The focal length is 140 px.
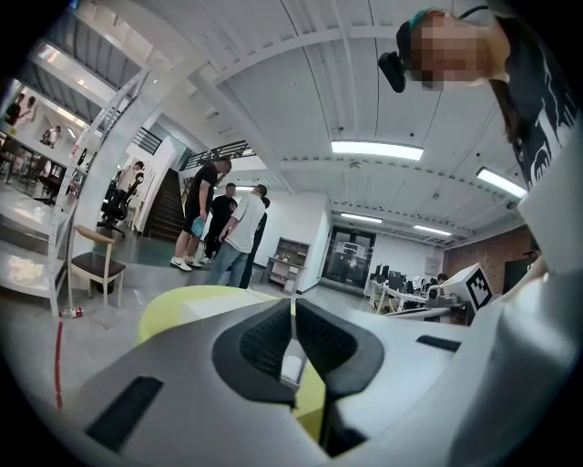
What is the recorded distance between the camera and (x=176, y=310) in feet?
0.909

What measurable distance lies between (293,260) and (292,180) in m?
2.178

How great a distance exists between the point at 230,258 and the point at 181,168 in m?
6.924

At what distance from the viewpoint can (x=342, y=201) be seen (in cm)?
401.8

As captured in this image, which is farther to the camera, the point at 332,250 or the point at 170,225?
the point at 332,250

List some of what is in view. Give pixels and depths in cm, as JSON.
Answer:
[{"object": "table", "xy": [173, 306], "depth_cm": 28.5}]

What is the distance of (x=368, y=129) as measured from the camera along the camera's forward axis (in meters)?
1.540

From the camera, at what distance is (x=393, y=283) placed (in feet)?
8.149

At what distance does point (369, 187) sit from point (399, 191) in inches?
28.28

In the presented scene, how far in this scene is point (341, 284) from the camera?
17.895ft

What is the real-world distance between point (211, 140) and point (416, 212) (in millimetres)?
9278

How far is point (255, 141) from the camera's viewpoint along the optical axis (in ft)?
7.164

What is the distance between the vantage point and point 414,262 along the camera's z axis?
4442 mm

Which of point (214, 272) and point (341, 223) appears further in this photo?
point (341, 223)

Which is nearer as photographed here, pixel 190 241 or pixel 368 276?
pixel 190 241

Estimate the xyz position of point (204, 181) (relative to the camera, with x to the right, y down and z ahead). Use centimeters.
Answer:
(-117.2, -69.0, 161.6)

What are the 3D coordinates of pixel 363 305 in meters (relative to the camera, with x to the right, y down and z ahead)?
(2.305, 2.295, 3.789)

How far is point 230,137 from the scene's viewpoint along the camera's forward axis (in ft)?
19.905
